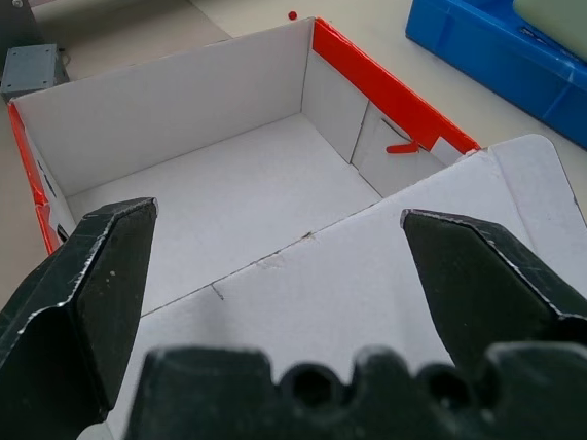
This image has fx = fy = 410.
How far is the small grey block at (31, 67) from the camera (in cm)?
30.4
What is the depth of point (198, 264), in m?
0.247
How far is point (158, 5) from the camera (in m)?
0.438
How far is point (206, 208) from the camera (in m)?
0.274
